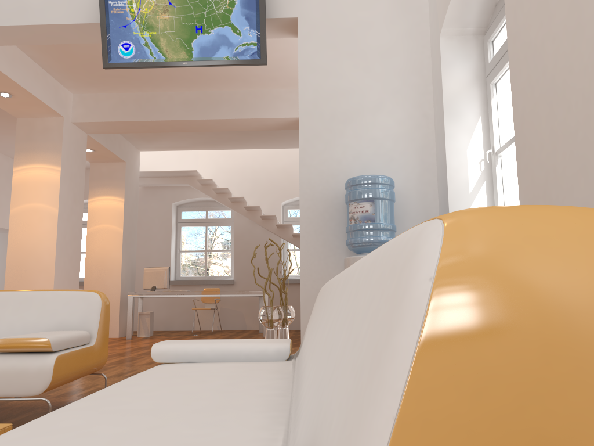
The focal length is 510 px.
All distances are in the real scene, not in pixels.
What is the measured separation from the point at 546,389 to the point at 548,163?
2.15 metres

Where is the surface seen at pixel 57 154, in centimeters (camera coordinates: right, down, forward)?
(-311, -89, 668)

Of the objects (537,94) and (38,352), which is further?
(38,352)

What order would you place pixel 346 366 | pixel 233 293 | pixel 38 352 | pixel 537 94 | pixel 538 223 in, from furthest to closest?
pixel 233 293 > pixel 38 352 > pixel 537 94 > pixel 346 366 > pixel 538 223

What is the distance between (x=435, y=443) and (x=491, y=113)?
3.92 m

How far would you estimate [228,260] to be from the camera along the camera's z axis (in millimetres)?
12684

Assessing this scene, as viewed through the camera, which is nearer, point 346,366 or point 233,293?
point 346,366

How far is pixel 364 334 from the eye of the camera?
435mm

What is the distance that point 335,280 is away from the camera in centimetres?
120

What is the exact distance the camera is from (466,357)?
29 centimetres

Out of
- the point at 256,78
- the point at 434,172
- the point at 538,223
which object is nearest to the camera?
the point at 538,223

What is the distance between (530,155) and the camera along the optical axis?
2.37 meters

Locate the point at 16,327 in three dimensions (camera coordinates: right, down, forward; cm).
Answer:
(-160, 60, 293)

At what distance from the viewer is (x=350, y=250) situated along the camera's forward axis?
3.85 metres

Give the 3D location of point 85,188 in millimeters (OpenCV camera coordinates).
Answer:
(-4485, -732, 10912)

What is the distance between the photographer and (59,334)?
8.38 feet

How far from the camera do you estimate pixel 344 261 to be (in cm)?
385

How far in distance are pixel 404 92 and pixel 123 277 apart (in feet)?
20.5

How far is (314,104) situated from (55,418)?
3.62 meters

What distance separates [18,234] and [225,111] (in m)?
3.08

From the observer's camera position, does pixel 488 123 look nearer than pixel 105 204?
Yes

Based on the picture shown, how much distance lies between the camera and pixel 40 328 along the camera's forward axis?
2933 millimetres

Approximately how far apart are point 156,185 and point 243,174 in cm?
180
